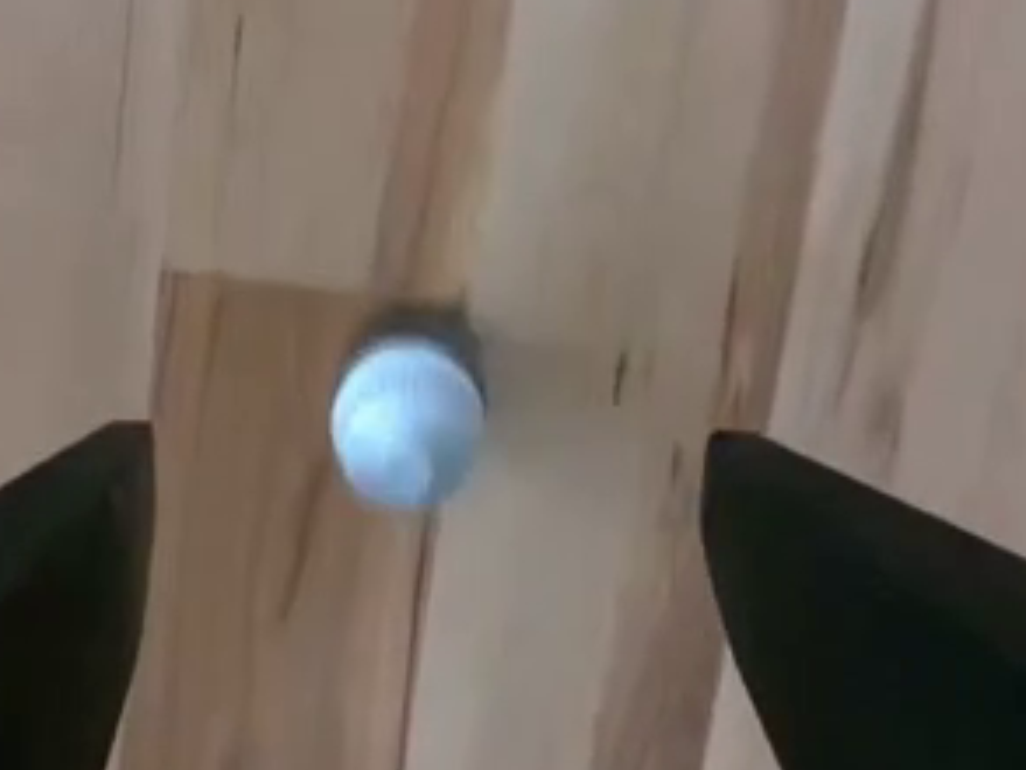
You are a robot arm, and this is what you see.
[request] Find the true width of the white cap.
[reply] 1.7 cm
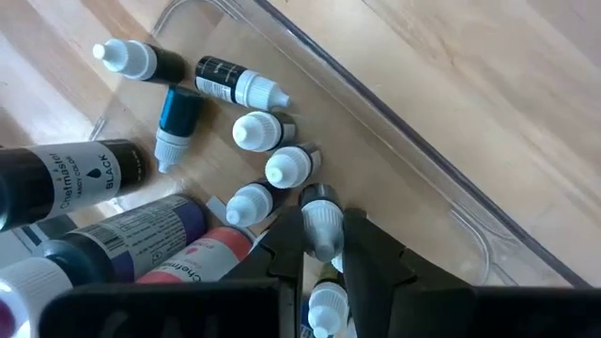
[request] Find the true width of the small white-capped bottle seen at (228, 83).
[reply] 1.7 cm
